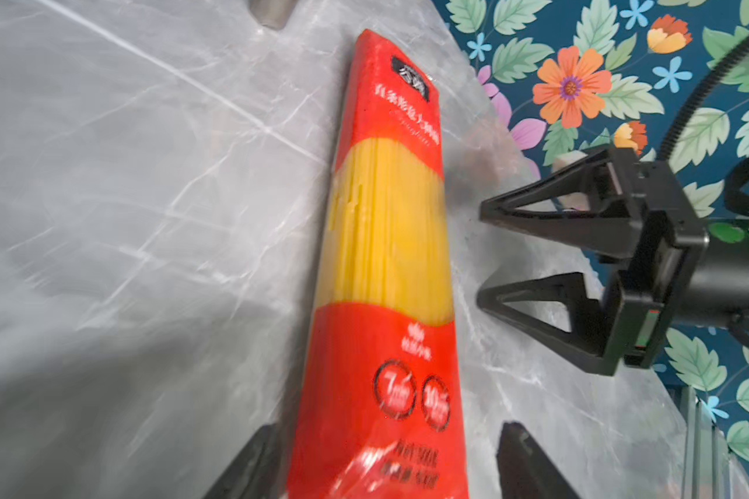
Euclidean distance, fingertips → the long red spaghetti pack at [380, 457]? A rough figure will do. 0.05 meters, roughly.
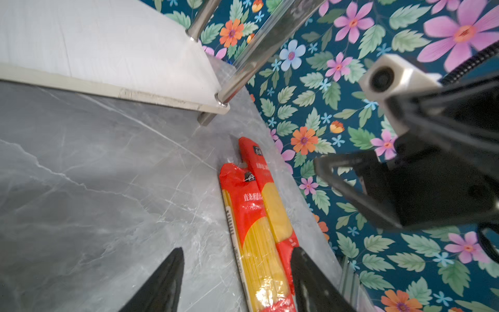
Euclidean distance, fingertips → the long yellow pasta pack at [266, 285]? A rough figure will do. 0.21 meters, roughly.
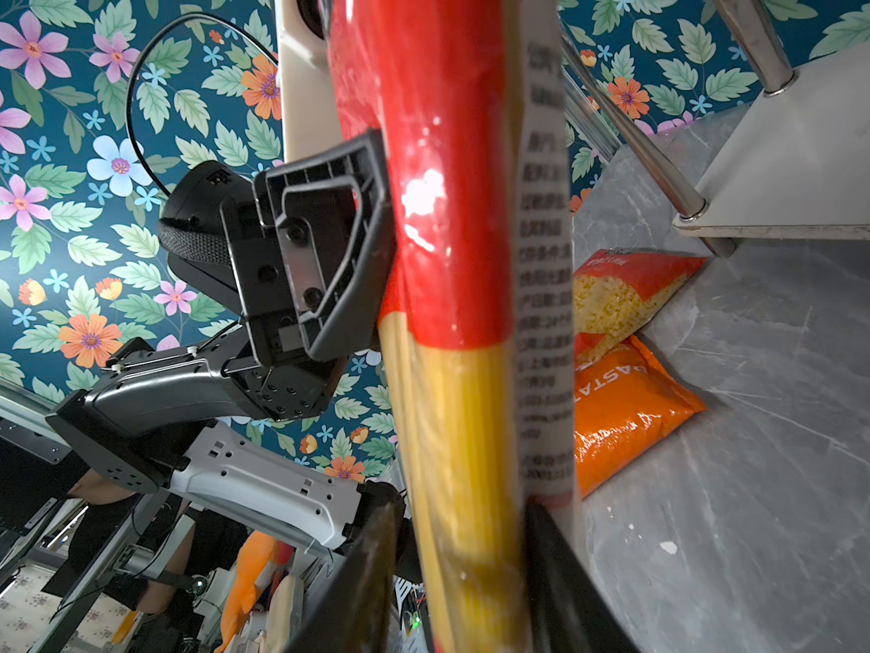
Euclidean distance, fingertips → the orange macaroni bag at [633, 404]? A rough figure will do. 0.31 meters, roughly.
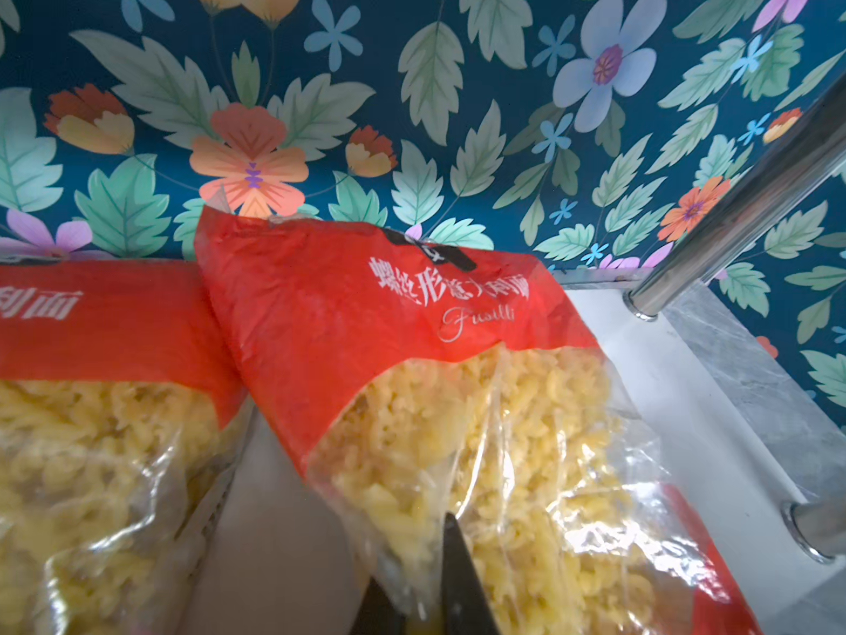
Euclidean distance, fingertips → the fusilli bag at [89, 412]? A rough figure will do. 0.09 meters, roughly.
